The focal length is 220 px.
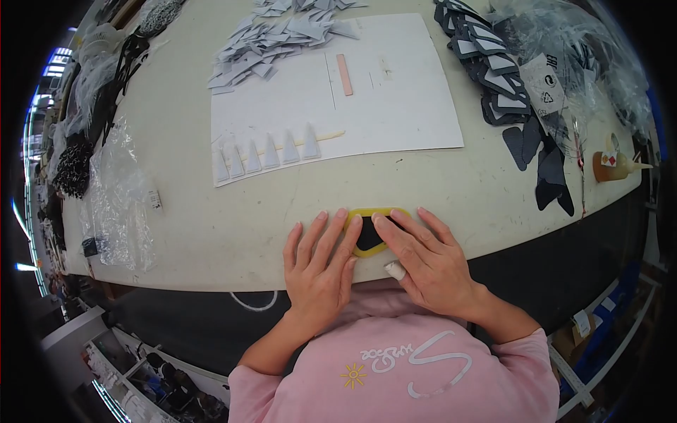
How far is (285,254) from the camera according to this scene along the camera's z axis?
268mm

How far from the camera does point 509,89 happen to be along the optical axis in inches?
7.50

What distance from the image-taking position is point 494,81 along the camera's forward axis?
194 mm

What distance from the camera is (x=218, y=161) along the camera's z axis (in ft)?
0.94

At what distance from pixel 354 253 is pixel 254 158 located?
0.621 ft

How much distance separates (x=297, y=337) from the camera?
0.27m

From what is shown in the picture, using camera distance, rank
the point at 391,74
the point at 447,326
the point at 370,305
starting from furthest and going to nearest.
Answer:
1. the point at 370,305
2. the point at 391,74
3. the point at 447,326

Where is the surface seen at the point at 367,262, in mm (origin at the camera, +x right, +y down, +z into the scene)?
(29, 66, 279)

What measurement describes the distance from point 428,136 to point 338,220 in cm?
15.8

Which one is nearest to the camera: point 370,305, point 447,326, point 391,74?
point 447,326

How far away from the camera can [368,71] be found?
253 millimetres

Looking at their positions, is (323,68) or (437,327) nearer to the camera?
(437,327)

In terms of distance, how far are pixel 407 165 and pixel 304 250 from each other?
0.17 metres

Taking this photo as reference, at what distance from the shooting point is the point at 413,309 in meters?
0.32

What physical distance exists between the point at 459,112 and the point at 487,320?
294mm

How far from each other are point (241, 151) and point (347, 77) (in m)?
0.18

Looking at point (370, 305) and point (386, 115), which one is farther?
point (370, 305)

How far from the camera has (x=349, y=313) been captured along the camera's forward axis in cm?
35.4

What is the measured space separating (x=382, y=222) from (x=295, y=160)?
5.43 inches

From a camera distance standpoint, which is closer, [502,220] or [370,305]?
[502,220]

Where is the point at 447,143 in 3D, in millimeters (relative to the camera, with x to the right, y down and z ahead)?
(134, -90, 251)

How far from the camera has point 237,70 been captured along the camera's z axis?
0.26 m

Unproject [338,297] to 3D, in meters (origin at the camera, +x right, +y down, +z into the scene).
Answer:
(-0.009, 0.109, 0.262)
